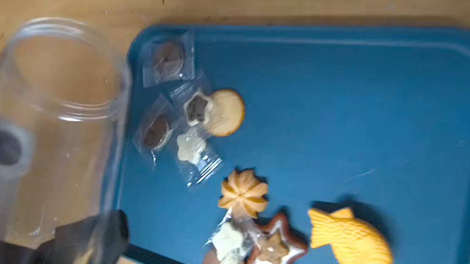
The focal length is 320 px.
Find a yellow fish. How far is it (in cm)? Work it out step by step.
Position in the image: (358, 244)
Opposite edges: (337, 259), (362, 220)
Apparent size = sqrt((362 - 337)^2 + (259 - 220)^2) = 46 px
Real size ≈ 3.3 cm
Depth = focal length * real size / apparent size = 320 * 3.3 / 46 = 23.0 cm
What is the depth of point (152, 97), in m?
0.32
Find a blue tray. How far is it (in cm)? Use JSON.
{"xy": [370, 126], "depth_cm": 23.9}
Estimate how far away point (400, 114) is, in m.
0.23
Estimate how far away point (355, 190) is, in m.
0.24
